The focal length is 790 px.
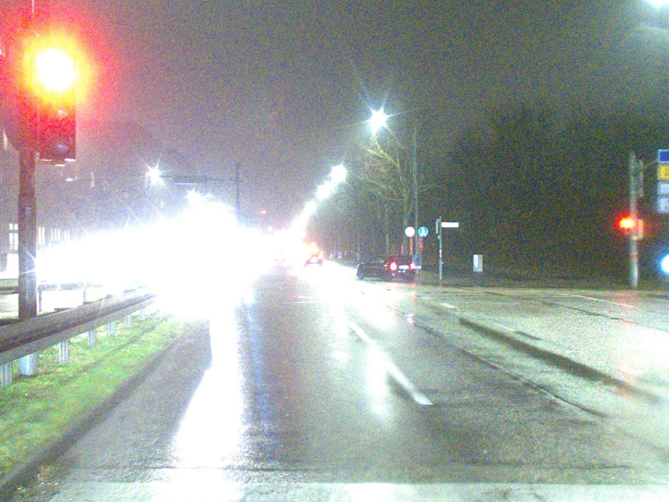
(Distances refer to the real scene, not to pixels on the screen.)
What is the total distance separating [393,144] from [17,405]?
53.3m

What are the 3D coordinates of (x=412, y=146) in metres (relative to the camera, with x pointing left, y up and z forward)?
(-5.57, 7.08, 56.68)

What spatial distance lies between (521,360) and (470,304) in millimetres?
10900

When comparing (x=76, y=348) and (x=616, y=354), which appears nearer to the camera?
(x=76, y=348)

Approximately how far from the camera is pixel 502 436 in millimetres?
7040

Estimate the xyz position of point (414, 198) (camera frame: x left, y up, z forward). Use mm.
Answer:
(-5314, 3347, 53078)

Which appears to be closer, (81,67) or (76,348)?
(81,67)

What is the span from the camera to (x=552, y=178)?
54644 millimetres

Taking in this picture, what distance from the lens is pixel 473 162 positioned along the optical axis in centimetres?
7555

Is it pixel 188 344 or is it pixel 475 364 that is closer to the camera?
pixel 475 364

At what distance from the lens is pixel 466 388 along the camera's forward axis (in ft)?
30.6

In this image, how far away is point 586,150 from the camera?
53260 millimetres

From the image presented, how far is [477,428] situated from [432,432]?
46 cm

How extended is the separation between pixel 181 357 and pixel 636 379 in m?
6.27

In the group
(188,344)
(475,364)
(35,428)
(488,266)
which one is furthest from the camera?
(488,266)

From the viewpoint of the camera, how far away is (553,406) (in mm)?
8364

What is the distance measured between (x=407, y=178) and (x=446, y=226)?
41.5 ft

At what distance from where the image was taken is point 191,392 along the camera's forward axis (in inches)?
353

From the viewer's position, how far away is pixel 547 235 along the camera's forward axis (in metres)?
58.8

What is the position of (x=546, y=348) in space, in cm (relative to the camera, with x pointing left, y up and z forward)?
(-346, -153, 1303)

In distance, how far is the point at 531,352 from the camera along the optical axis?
40.8 ft

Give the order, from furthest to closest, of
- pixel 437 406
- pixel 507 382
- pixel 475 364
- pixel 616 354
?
pixel 616 354, pixel 475 364, pixel 507 382, pixel 437 406

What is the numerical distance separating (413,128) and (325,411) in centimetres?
4995
